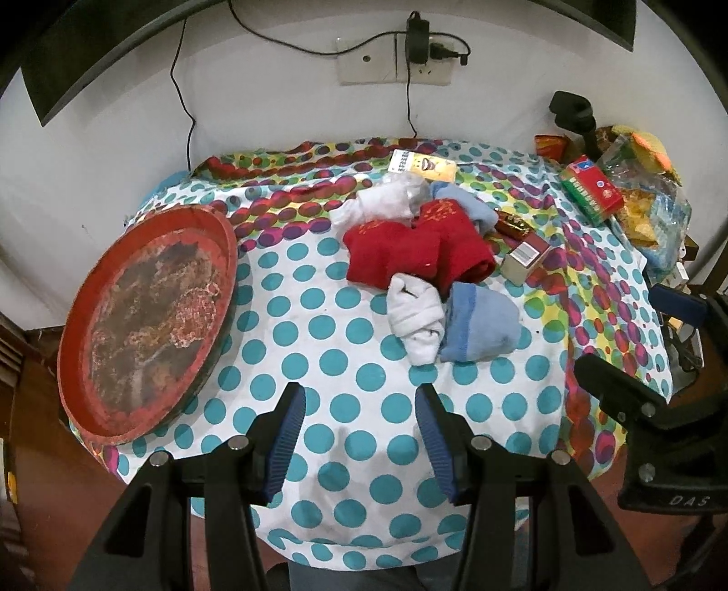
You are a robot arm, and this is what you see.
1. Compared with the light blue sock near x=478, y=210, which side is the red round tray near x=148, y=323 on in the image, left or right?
Left
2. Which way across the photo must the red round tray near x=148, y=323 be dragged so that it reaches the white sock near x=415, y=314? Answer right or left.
Right
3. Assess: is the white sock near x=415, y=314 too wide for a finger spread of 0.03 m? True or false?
True
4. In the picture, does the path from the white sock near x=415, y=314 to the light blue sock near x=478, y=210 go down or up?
Up
